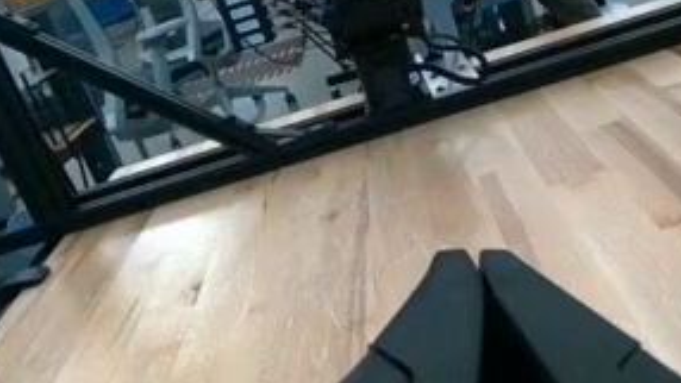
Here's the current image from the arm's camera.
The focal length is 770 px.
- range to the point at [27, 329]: 62 cm
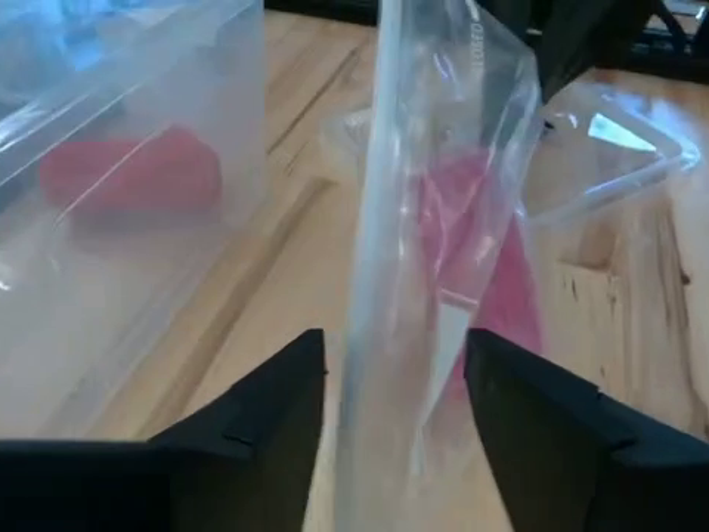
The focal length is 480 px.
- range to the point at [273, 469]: 6 cm
